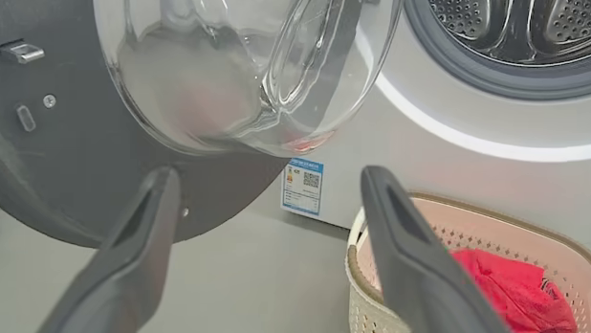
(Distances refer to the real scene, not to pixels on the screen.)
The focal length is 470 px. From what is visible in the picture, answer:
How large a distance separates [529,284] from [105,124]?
0.537 meters

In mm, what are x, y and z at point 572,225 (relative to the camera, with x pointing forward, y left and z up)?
(645, -366, -77)

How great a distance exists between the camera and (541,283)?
1.999ft

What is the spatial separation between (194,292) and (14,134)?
431mm

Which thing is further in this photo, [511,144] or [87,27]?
[511,144]

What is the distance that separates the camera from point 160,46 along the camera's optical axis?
26.1 cm

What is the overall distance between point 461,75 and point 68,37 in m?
0.498

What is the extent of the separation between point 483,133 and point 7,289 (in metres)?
0.626

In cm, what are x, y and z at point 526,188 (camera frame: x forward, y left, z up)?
(63.4, -30.3, -2.9)

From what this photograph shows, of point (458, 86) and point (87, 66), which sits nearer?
point (87, 66)

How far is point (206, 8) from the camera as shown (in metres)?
0.253

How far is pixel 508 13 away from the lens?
0.843 meters

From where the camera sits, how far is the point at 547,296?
0.569 meters

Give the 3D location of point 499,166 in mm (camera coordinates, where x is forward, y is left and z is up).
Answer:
(628, -266, 1)

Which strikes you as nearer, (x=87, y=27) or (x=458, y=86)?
(x=87, y=27)

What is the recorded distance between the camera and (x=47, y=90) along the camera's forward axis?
22.0 cm

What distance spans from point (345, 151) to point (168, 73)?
0.450 metres

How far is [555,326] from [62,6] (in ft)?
1.940

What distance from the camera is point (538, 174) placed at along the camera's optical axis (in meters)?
0.618

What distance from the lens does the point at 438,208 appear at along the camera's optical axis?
2.221 ft

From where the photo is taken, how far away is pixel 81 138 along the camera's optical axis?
25.6 centimetres
